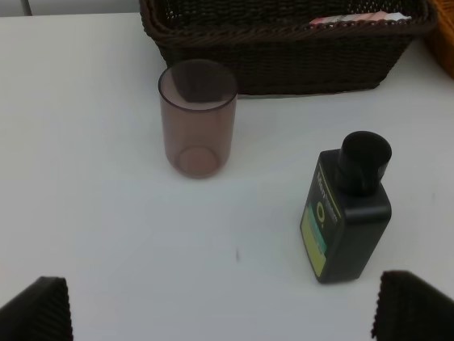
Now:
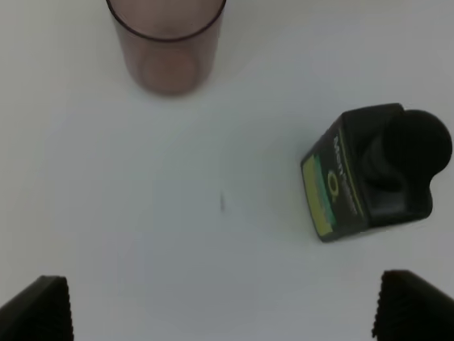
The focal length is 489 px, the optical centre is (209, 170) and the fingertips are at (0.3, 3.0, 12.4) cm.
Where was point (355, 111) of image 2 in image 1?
[328, 151]
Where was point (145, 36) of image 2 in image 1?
[183, 108]
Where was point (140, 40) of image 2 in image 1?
[179, 113]
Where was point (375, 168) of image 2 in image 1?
[343, 172]
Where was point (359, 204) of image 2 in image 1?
[337, 210]
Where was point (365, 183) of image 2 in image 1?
[339, 192]
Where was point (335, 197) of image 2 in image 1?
[323, 222]
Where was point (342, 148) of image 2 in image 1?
[322, 177]
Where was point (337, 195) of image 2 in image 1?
[324, 220]
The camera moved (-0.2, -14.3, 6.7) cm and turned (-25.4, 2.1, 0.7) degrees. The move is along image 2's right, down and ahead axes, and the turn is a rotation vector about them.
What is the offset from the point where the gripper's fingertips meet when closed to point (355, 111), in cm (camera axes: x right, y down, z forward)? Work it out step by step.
Same point in image 1: (328, 151)
Lens distortion: small
Corrected for the turn = (328, 151) rotated by (25.4, -2.1, -0.7) degrees = (321, -86)
Parallax in y = -86 - 111 = -197 px
Pixels from centre = -86 - 170 = -256 px
Depth = (focal length × move down - pixels from centre × move ahead) / parallax = (489 × (-14.3) - (-256) × 6.7) / (-197) = (-6992.7 - (-1715.2)) / (-197) = -5277.5 / (-197) = 26.8 cm
Right of the camera = (x - centre x) × depth / focal length = (355 - 209) × 26.8 / 489 = 8.0 cm
Down from the camera = (y - centre y) × depth / focal length = (111 - 170) × 26.8 / 489 = -3.2 cm
Offset = (right, down, depth) - fingertips = (8.0, -3.2, 26.8) - (0.3, 3.0, 12.4) = (7.7, -6.2, 14.4) cm
Would the fingertips close on that exact spot? no
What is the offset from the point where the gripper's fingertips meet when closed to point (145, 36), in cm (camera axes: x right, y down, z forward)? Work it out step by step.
Same point in image 1: (183, 108)
Lens distortion: small
Corrected for the turn = (183, 108) rotated by (25.4, -2.1, -0.7) degrees = (156, -143)
Parallax in y = -143 - 36 = -179 px
Pixels from centre = -143 - 170 = -313 px
Depth = (focal length × move down - pixels from centre × move ahead) / parallax = (489 × (-14.3) - (-313) × 6.7) / (-179) = (-6992.7 - (-2097.1)) / (-179) = -4895.6 / (-179) = 27.3 cm
Right of the camera = (x - centre x) × depth / focal length = (145 - 209) × 27.3 / 489 = -3.6 cm
Down from the camera = (y - centre y) × depth / focal length = (36 - 170) × 27.3 / 489 = -7.5 cm
Offset = (right, down, depth) - fingertips = (-3.6, -7.5, 27.3) - (0.3, 3.0, 12.4) = (-3.9, -10.5, 14.9) cm
Would the fingertips close on that exact spot? no
